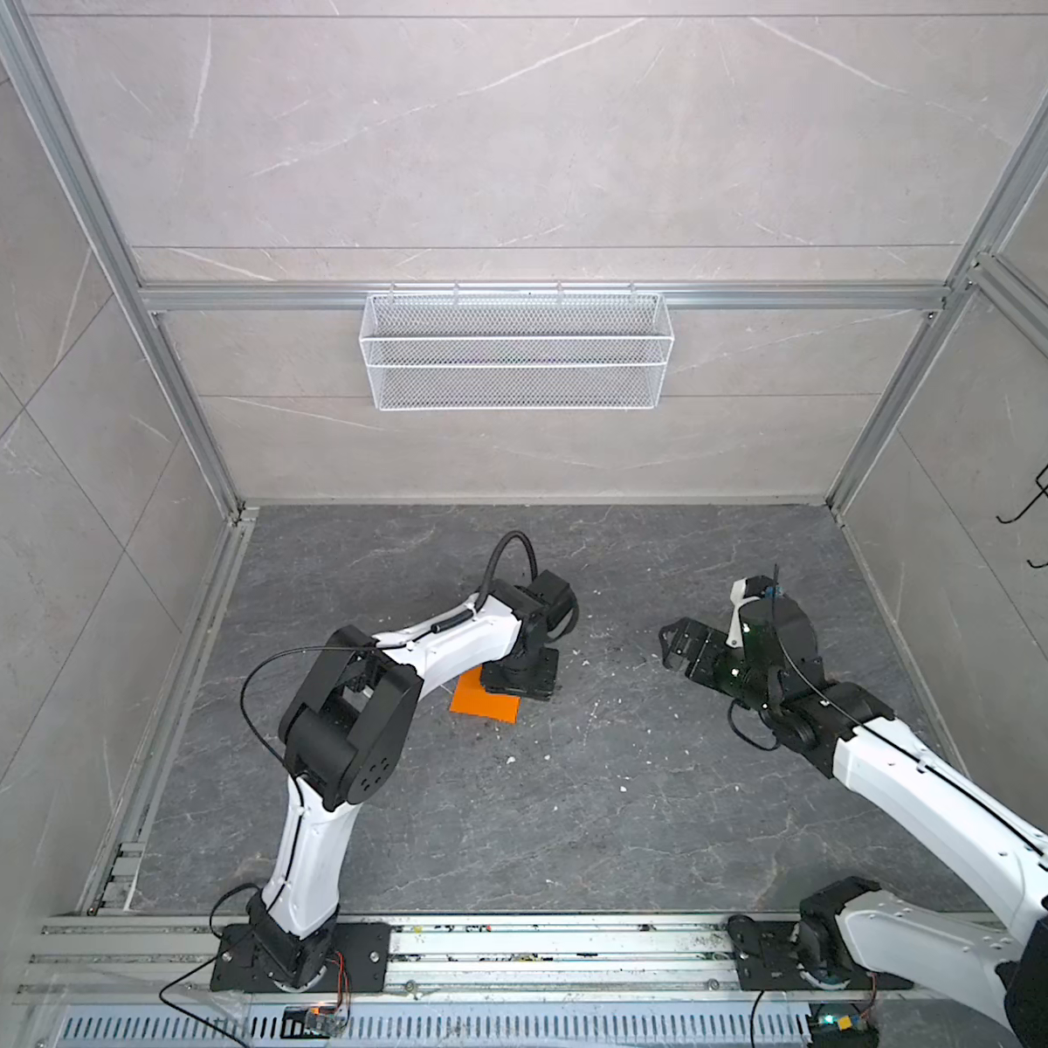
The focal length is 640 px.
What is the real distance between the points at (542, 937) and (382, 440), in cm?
82.4
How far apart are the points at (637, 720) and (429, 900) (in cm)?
37.7
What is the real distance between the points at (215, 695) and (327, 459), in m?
0.46
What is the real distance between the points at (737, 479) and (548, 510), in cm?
37.7
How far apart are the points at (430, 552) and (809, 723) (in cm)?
73.2
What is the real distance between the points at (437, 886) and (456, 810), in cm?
9.7
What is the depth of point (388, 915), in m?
0.78
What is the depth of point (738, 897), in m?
0.80
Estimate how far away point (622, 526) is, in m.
1.21
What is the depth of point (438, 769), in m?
0.90
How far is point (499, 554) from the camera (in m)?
0.77
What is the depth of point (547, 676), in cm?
85.6
